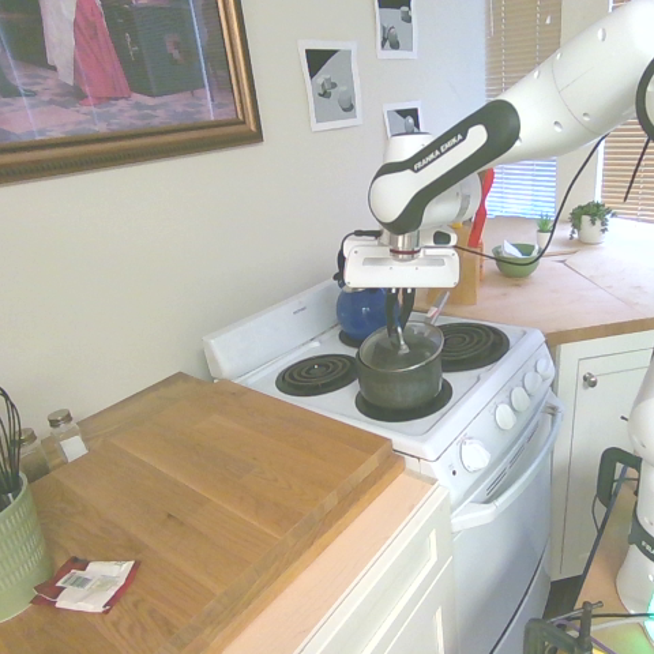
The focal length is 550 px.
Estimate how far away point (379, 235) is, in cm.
91.6
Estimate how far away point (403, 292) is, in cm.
96.1
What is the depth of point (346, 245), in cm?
92.1
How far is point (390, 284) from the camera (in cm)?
94.4
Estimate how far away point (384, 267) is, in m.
0.931
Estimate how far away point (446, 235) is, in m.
0.907
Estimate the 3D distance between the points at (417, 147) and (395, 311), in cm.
28.4
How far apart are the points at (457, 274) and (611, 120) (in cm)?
39.6
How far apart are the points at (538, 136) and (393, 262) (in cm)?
36.1
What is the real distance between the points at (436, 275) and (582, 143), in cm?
36.0
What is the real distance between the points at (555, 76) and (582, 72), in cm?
3.6
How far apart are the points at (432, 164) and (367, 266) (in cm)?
26.9
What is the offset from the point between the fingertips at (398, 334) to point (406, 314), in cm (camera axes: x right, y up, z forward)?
1.5, 3.7, -2.7
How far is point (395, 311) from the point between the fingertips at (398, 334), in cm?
5.3
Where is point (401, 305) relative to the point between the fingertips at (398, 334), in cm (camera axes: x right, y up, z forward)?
0.5, 5.1, -2.1
